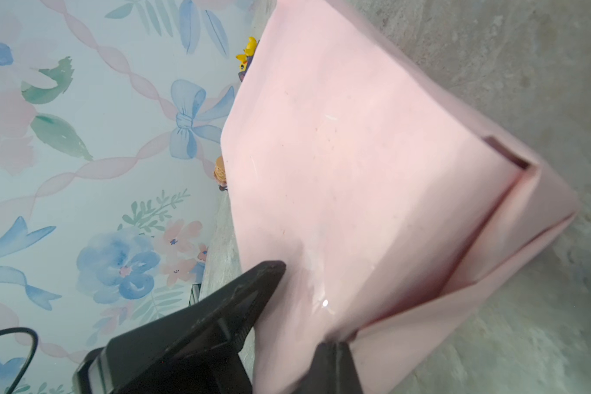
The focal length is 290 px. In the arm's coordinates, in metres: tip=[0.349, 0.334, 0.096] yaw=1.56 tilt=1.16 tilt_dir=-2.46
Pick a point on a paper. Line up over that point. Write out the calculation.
Paper: pixel (365, 148)
Going straight down, the gripper lands at: (365, 354)
Gap right in the picture: about 0.020 m
Gap up in the picture: about 0.062 m
Picture right, in the arm's axes = (cos(yaw), sin(yaw)) = (cos(1.56), sin(1.56)) = (0.011, 1.000)
Picture up, in the arm's axes = (-sin(yaw), cos(yaw)) = (-1.000, 0.011)
Move = gap right * picture right + gap up * picture up = 0.020 * (0.011, 1.000) + 0.062 * (-1.000, 0.011) = (-0.062, 0.021) m
Goal = tip + move = (0.349, 0.334) + (-0.062, 0.021) = (0.287, 0.355) m
Length of the move = sqrt((-0.062)^2 + 0.021^2) = 0.065 m
Lined up already (within 0.02 m)? 0.065 >= 0.02, so no
